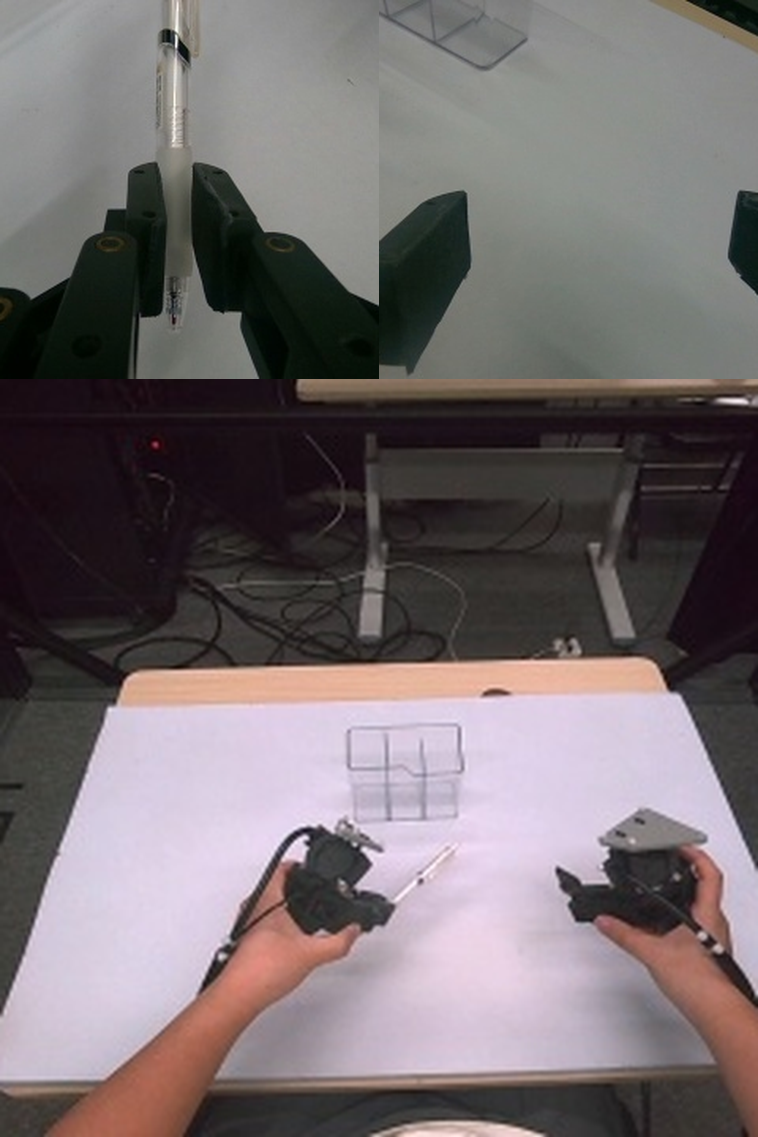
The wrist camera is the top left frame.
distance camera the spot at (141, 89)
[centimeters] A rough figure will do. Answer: about 17 cm
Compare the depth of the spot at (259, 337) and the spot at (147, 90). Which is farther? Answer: the spot at (147, 90)
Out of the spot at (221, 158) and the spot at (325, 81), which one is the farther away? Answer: the spot at (325, 81)
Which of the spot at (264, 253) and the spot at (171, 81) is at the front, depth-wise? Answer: the spot at (264, 253)
